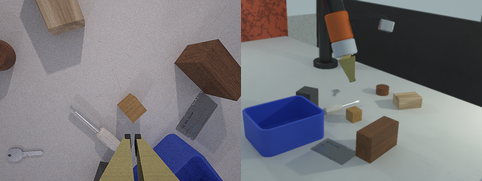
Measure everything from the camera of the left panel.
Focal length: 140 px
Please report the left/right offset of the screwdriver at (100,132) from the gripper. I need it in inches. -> I'd say 1.6 in to the left.
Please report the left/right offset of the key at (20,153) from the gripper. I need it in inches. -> I'd say 6.0 in to the left.
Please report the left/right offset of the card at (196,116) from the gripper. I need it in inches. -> I'd say 5.3 in to the right.
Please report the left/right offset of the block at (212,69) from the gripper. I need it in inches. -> I'd say 4.4 in to the right.
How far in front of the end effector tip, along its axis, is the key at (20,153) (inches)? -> 1.3 in or so.
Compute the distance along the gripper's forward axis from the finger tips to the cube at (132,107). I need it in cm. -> Estimated 6.6 cm.
